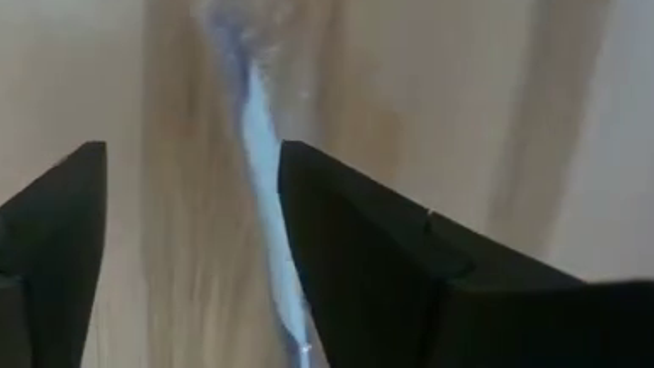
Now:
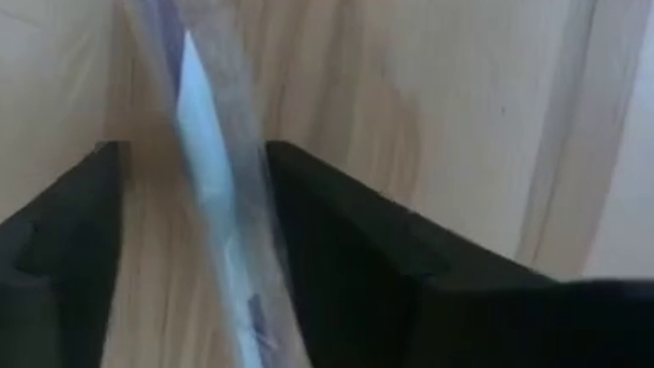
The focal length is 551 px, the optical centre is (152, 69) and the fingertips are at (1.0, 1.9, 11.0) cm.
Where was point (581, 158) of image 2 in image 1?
[535, 152]
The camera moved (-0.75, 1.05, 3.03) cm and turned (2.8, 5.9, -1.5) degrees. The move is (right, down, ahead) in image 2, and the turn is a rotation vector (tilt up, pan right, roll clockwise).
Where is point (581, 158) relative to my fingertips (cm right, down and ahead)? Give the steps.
In image 1: (535, 152)
Lens distortion: small
With the camera's turn undone = (535, 152) rotated by (-2.8, -5.9, 1.5) degrees = (457, 183)
Parallax in x = 457 - 581 = -124 px
Pixels from centre = 457 - 152 = 305 px
Depth = (focal length · move right - pixels from centre · move ahead) / parallax = (551 · (-0.75) - 305 · 3.03) / (-124) = (-413.25 - 924.15) / (-124) = -1337.4 / (-124) = 10.8 cm
Right of the camera = (x - centre x) · depth / focal length = (581 - 152) · 10.8 / 551 = 8.4 cm
Down from the camera = (y - centre y) · depth / focal length = (158 - 69) · 10.8 / 551 = 1.7 cm
From the fingertips = (right, down, depth) - fingertips = (8.4, 1.7, 10.8) - (1.0, 1.9, 11.0) = (7.4, -0.2, -0.2) cm
Between the fingers? no
